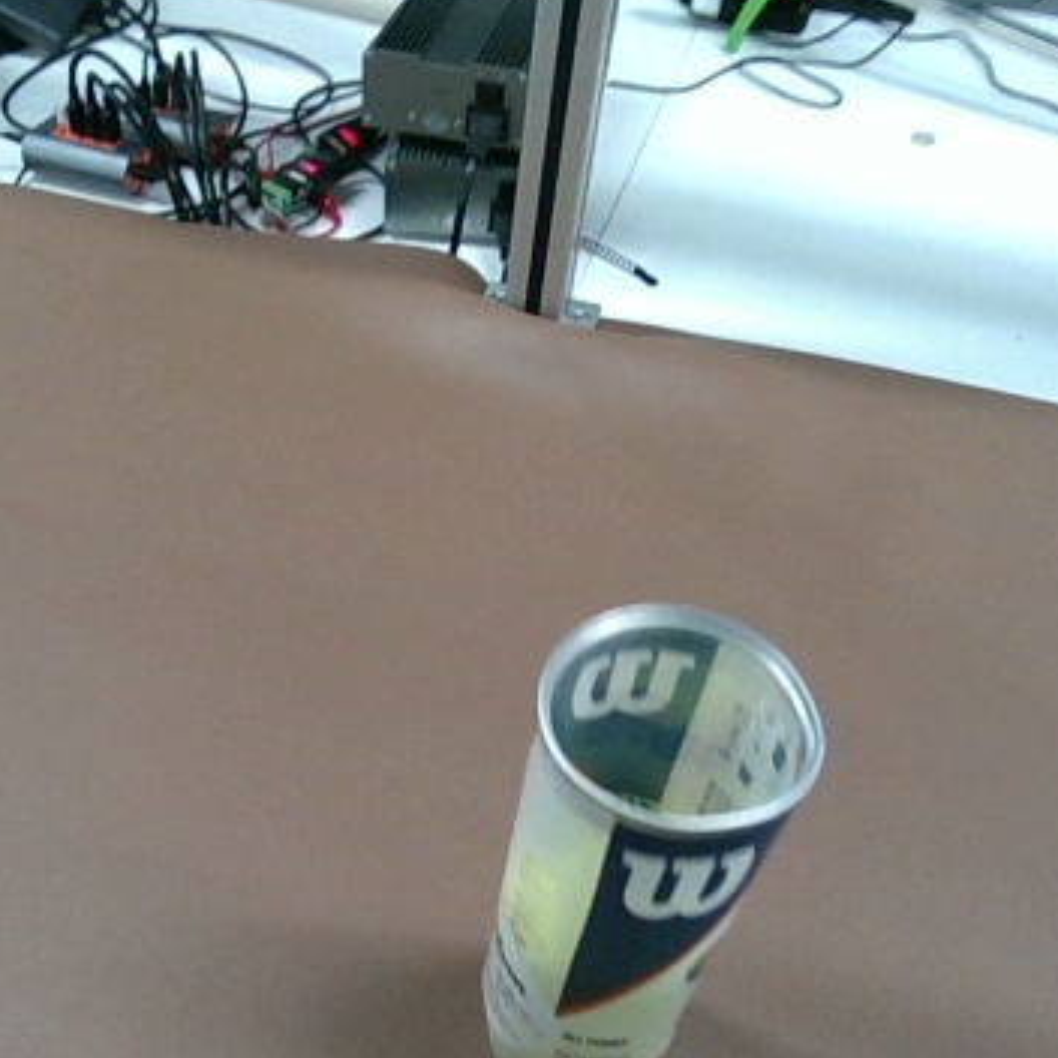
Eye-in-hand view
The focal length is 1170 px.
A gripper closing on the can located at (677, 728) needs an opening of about 0.07 meters.
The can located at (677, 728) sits 0.36 meters from the camera.
